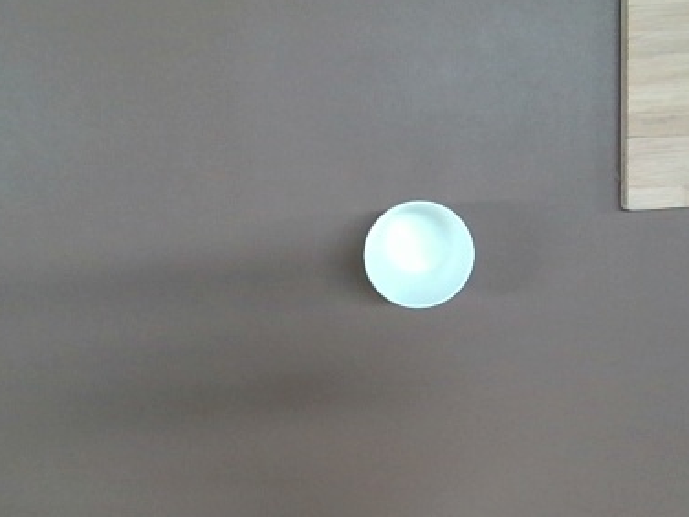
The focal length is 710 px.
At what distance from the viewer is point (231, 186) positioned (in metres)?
0.585

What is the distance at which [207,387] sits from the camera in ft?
2.009

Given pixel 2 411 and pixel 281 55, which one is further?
pixel 2 411

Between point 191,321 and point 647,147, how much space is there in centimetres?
39.2

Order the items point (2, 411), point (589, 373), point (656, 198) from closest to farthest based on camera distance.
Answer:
point (656, 198) < point (589, 373) < point (2, 411)

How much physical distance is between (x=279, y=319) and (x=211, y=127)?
164 mm

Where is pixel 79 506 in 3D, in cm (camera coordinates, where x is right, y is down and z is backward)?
(-24.3, 22.8, -64.0)

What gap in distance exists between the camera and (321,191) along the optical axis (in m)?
0.581

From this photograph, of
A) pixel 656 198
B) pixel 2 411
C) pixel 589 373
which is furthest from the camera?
pixel 2 411

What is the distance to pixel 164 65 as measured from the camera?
22.68 inches

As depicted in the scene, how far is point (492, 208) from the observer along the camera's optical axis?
0.571 meters

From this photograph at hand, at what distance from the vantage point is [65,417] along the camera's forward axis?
0.627 meters

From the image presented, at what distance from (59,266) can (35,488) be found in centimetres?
21.0

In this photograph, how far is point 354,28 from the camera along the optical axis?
56.0 cm

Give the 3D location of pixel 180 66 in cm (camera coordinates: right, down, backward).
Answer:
(-12.7, -14.8, -57.5)

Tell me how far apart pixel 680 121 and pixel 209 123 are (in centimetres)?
36.4

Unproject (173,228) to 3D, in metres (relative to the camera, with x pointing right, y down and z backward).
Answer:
(-0.140, -0.024, -0.594)

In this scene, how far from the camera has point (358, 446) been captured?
0.609 m

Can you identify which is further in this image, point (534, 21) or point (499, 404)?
point (499, 404)

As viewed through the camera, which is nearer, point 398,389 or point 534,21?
point 534,21

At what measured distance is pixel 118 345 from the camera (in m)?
0.613

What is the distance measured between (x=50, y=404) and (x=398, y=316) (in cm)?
31.8

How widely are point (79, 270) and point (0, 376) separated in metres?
0.125
